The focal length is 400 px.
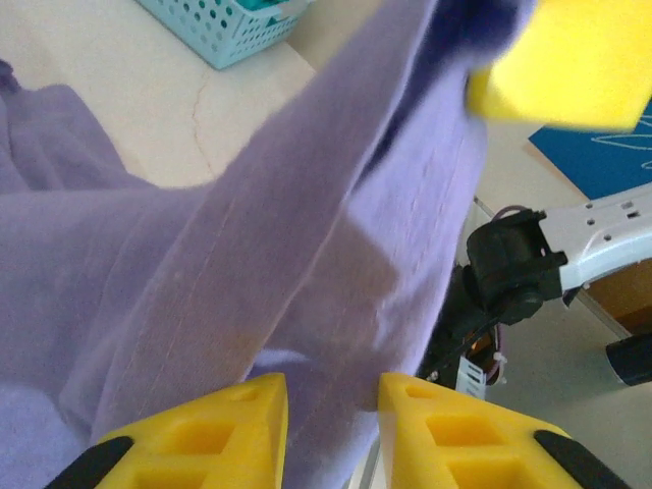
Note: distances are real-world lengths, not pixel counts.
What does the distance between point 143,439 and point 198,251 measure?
3.6 cm

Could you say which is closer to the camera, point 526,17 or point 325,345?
point 526,17

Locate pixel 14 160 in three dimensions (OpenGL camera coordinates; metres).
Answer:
(-0.189, 0.051, -0.241)

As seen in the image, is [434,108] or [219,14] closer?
[434,108]

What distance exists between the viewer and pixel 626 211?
33.1 centimetres

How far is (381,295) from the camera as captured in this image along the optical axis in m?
0.088

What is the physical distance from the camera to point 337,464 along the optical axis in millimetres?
102

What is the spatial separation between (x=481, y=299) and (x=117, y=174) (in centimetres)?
32.5

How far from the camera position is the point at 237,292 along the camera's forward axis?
0.278 ft

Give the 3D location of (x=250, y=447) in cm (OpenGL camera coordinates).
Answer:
(-1.2, -3.1, -6.1)

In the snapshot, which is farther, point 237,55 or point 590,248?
point 237,55

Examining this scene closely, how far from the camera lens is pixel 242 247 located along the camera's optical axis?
82mm

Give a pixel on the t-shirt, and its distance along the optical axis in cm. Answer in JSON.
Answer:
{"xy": [307, 225], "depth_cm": 7.9}

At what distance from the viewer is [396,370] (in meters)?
0.095

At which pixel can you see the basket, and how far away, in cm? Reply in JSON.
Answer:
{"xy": [219, 31], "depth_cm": 43.0}

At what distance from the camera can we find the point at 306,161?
0.075 metres

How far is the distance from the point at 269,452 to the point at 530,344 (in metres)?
0.561

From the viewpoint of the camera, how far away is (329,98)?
0.231 feet

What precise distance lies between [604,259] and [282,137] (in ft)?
1.156
